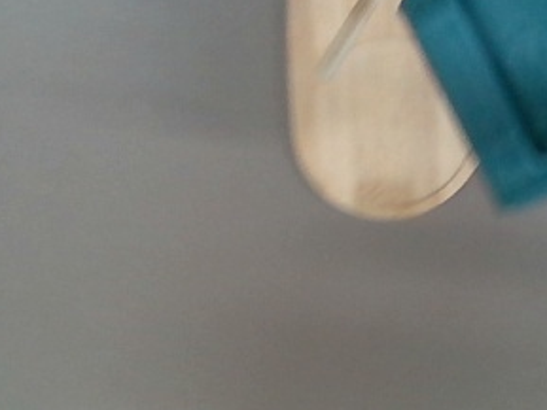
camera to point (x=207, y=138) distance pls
Somewhere near 51.7 centimeters.
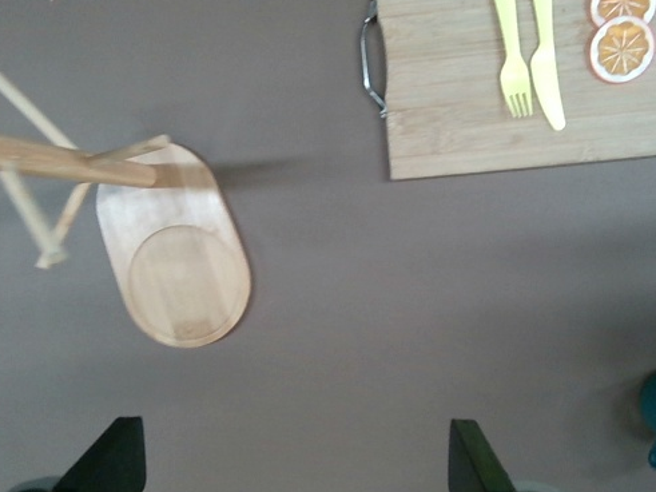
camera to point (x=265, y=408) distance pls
Somewhere near 54.9 centimeters.
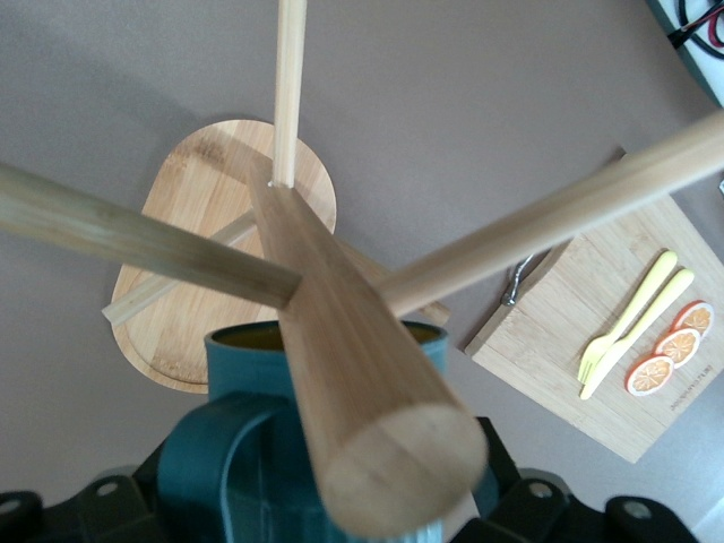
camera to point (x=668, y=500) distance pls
Somewhere near 64.3 centimeters.
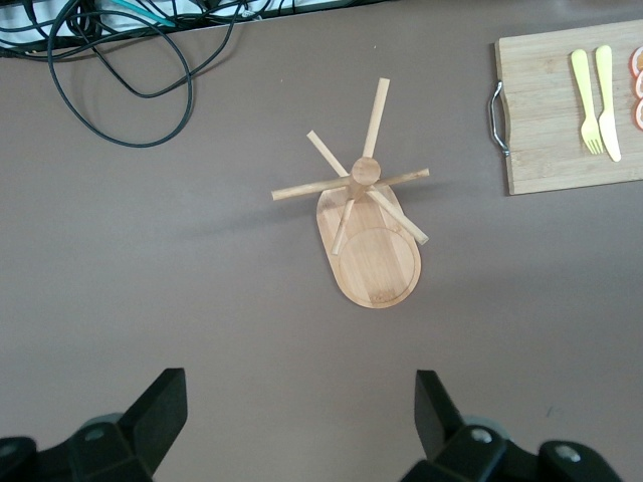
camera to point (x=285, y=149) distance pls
Somewhere near 61.8 centimeters.
